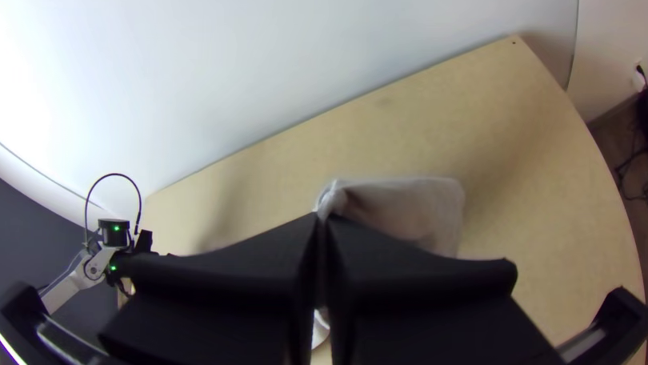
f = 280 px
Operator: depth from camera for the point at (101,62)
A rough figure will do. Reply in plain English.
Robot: The point at (101,62) sits 39 cm from the camera.
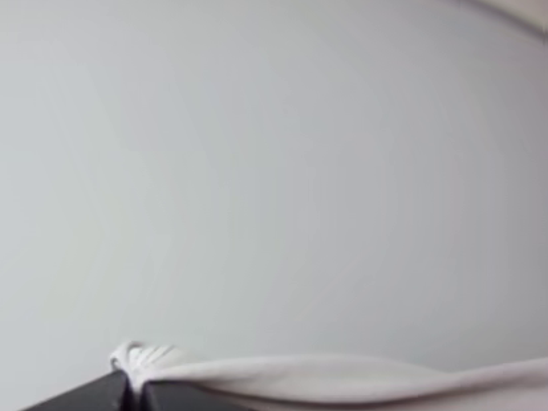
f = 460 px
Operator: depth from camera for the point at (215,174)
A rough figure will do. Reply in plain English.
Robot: The point at (215,174) sits 48 cm from the camera.
